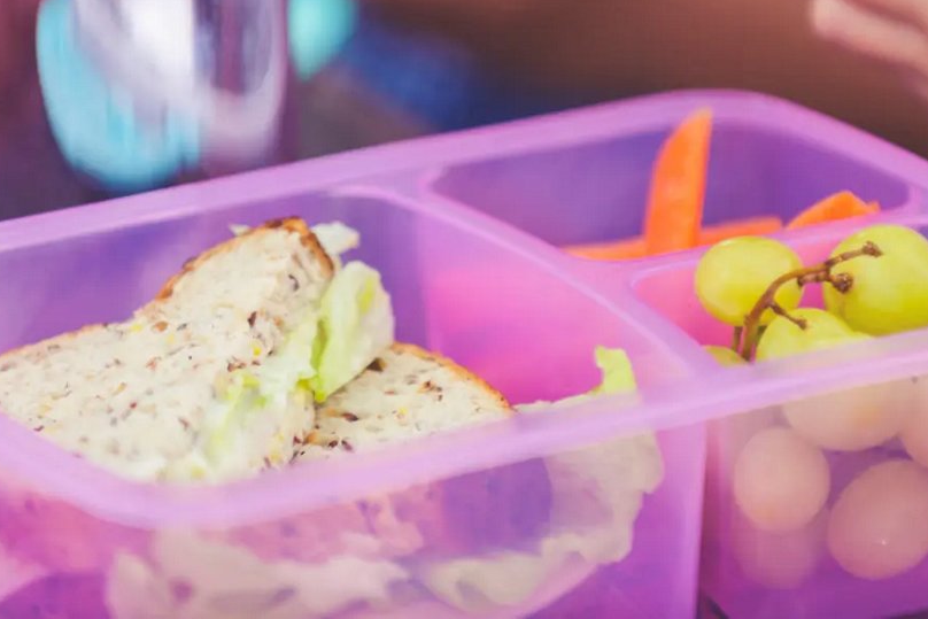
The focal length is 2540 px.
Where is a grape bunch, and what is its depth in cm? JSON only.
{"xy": [880, 428], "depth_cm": 44.0}
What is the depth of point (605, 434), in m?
0.419
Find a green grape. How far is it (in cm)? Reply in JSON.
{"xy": [890, 281], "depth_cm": 46.5}
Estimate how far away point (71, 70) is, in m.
0.522
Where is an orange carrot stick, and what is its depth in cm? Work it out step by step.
Position in the image: (679, 187)
Edges: (663, 254), (697, 110)
Size in pixels = sqrt((697 - 663)^2 + (254 - 110)^2) = 148 px
Actual size: about 3.1 cm
Depth = focal length * actual size / size in pixels = 2540 * 3.1 / 148 = 53.2 cm
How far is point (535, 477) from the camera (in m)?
0.417
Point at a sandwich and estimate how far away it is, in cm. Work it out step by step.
Position in the image: (206, 362)
Edges: (23, 424), (387, 294)
Size in pixels = sqrt((387 - 23)^2 + (424 - 294)^2) = 387 px
Actual size: about 7.0 cm
Depth = focal length * actual size / size in pixels = 2540 * 7.0 / 387 = 45.9 cm
